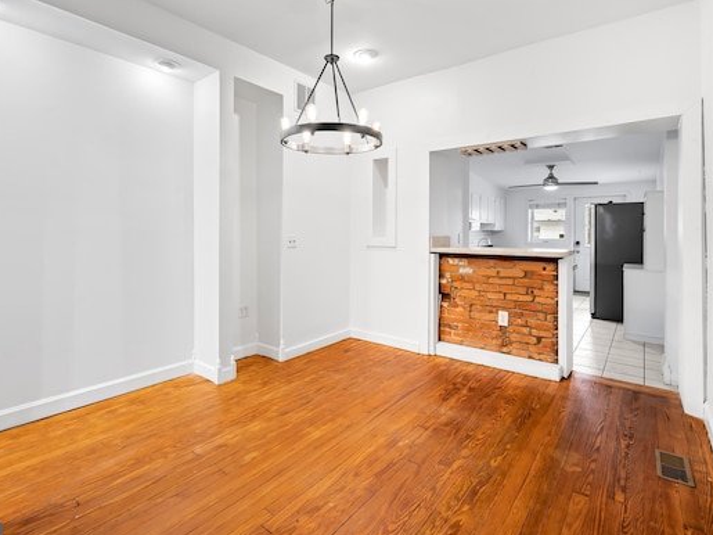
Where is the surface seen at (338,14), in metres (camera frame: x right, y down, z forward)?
(-0.14, -1.95, 3.00)

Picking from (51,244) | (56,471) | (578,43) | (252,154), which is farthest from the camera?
(252,154)

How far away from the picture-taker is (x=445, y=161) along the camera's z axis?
4.56 meters

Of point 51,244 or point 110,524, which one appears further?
point 51,244

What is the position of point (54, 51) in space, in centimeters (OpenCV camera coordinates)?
(-209, -149, 266)

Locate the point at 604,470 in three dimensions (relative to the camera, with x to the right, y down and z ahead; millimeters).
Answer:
(1338, 1094, 2193)

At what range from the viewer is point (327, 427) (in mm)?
2652

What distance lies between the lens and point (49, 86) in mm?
2638

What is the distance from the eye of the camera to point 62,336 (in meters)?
2.77

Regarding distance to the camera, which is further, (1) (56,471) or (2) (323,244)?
(2) (323,244)

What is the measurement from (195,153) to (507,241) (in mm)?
9466

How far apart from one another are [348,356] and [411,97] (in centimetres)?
284

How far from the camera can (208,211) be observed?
3.41m

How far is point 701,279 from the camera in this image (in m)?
2.80

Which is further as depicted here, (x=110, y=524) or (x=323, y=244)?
(x=323, y=244)

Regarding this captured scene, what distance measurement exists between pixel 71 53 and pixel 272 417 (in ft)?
9.66

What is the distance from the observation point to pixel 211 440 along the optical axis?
2470mm

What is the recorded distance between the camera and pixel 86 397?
2.91m

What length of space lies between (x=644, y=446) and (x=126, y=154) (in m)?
4.10

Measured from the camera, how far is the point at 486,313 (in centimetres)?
400

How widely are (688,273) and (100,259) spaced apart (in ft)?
14.1

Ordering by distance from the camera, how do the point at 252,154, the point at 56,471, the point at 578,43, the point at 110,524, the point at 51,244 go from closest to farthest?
the point at 110,524
the point at 56,471
the point at 51,244
the point at 578,43
the point at 252,154

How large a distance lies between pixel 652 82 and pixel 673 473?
266cm
